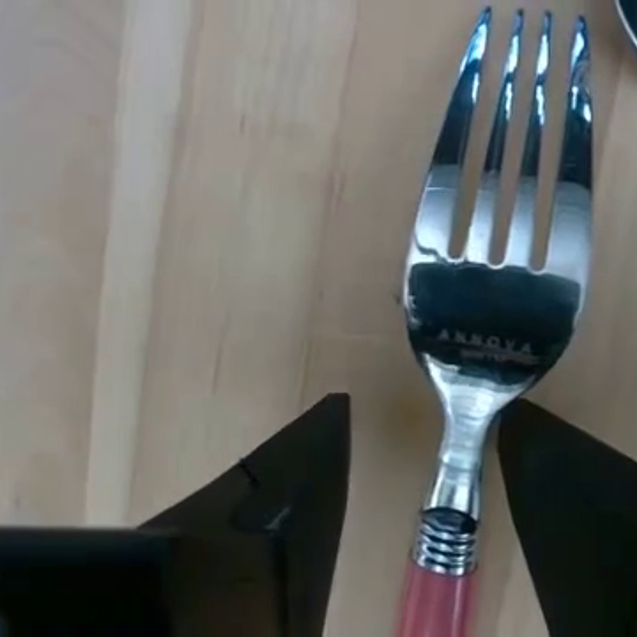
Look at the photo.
If I flick the pink handle sideways toward whichever left-or-right border of the image is closest, does it go right or left?
Answer: right
Turned upside down by a half turn, would the image show the pink handle in its left half?
Answer: yes
